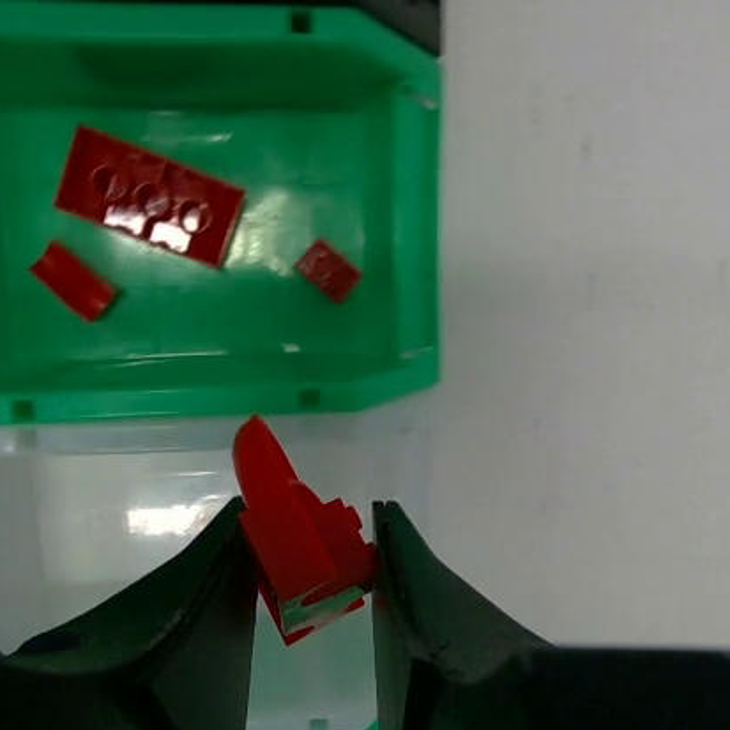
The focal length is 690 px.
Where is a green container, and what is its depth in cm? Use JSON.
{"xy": [306, 106], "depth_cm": 26.9}
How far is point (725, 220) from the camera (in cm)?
31.1
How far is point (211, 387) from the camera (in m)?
0.219
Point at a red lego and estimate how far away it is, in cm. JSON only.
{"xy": [122, 186], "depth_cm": 25.1}
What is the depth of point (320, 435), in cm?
22.8
